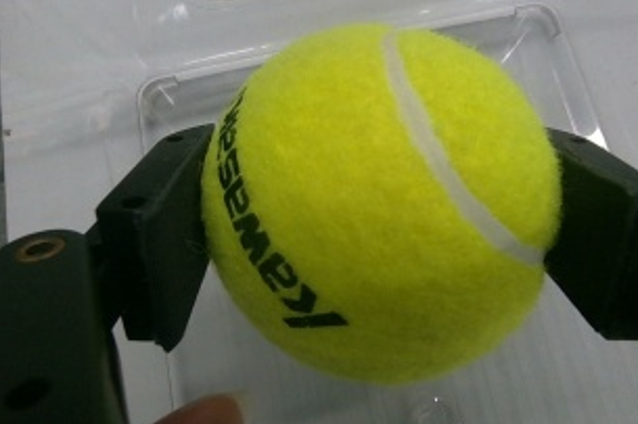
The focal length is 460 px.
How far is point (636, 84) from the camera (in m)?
0.15
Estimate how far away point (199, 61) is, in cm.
16.1
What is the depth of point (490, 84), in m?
0.08
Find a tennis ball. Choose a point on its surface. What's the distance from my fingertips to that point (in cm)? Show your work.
Where the fingertips would meet: pixel (361, 176), depth: about 10.8 cm
Tennis ball: pixel (381, 170), depth: about 6.9 cm
Forward = object depth - fingertip depth = 6.9 - 10.8 = -3.9 cm
Right of the fingertips: about 0.1 cm
Down from the fingertips: about 0.1 cm
Distance = sqrt(forward^2 + right^2 + down^2) = sqrt((-3.9)^2 + 0.1^2 + 0.1^2) = 3.9 cm
